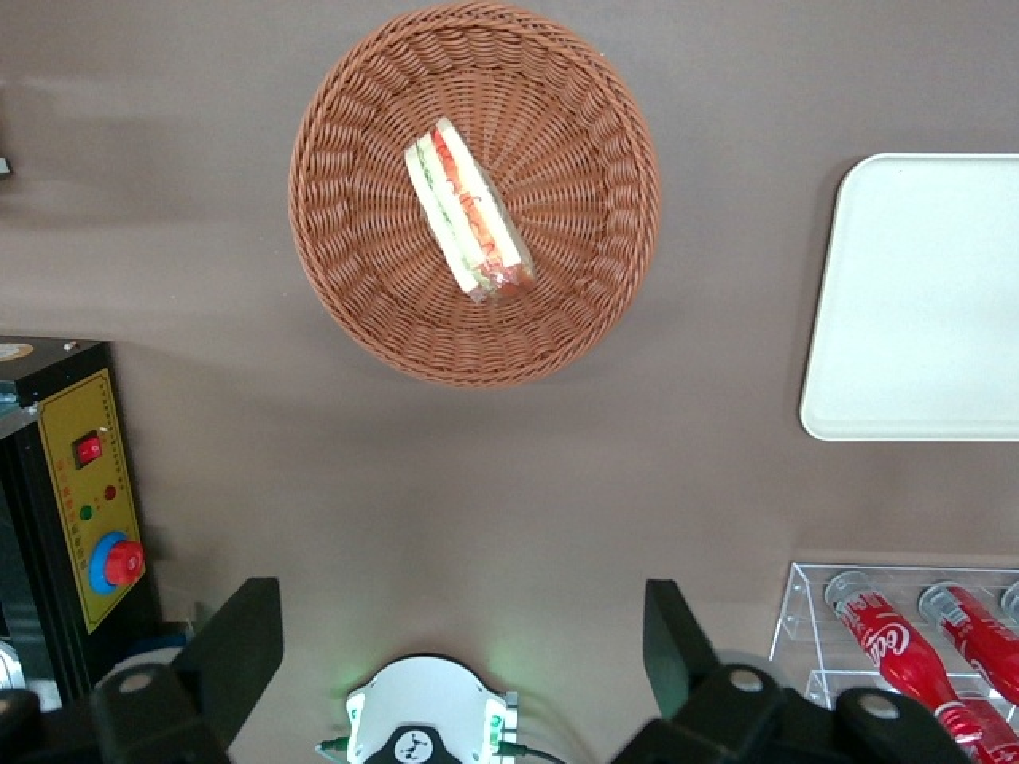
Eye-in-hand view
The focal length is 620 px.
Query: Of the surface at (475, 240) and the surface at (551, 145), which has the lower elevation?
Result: The one that's lower is the surface at (551, 145).
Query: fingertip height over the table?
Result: The tool tip's height over the table is 16.8 inches.
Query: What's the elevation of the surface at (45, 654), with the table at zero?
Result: Relative to the table, the height of the surface at (45, 654) is 5.9 inches.
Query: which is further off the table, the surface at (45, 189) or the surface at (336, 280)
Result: The one that's higher is the surface at (336, 280).
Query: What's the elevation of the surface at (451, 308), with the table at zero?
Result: The surface at (451, 308) is 0.6 inches above the table.
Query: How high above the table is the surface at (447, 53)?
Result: Measured up from the table, the surface at (447, 53) is at 1.1 inches.
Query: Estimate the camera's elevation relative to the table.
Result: The camera is 22.1 inches above the table.
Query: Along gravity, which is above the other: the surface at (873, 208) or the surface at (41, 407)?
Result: Of the surface at (873, 208) and the surface at (41, 407), the surface at (41, 407) is higher.
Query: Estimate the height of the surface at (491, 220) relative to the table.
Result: Measured up from the table, the surface at (491, 220) is at 4.2 inches.
